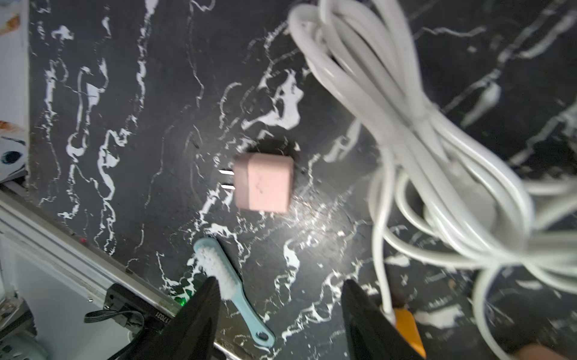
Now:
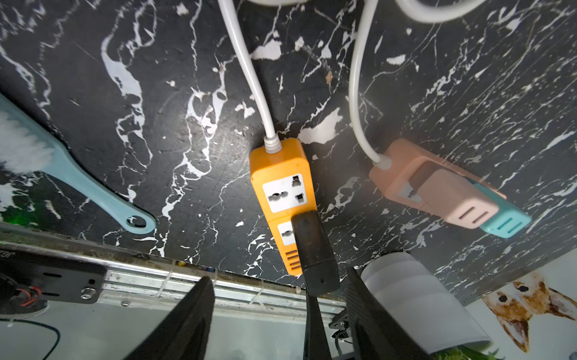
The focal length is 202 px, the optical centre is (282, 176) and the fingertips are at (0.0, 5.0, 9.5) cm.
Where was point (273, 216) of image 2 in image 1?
out of view
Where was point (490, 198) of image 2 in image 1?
out of view
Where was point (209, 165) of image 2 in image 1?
[329, 315]
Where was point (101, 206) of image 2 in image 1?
[244, 319]
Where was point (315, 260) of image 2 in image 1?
out of view
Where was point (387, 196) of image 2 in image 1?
out of view
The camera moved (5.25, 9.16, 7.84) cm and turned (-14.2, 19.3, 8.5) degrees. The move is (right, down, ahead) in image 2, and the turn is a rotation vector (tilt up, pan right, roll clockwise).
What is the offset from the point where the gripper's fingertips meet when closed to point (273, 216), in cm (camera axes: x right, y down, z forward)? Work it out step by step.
Match in image 1: out of view, so can't triangulate
Estimated depth: about 18.3 cm
Right of the camera: about -0.8 cm
Down from the camera: about 3.3 cm
From the fingertips = (right, down, depth) - fingertips = (-0.8, 3.3, 18.3) - (0.0, 5.0, 9.5) = (-0.8, -1.7, 8.8) cm
Is that point where the fingertips would close? no
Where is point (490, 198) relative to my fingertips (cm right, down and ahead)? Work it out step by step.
Match in image 1: out of view, so can't triangulate
Estimated depth: about 16.7 cm
Right of the camera = (x - centre x) * depth / focal length = (490 - 282) * 16.7 / 202 = 17.2 cm
Down from the camera = (y - centre y) * depth / focal length = (198 - 176) * 16.7 / 202 = 1.8 cm
From the fingertips = (right, down, depth) - fingertips = (17.2, 1.8, 16.7) - (0.0, 5.0, 9.5) = (17.2, -3.2, 7.2) cm
Is that point where the fingertips would close? no
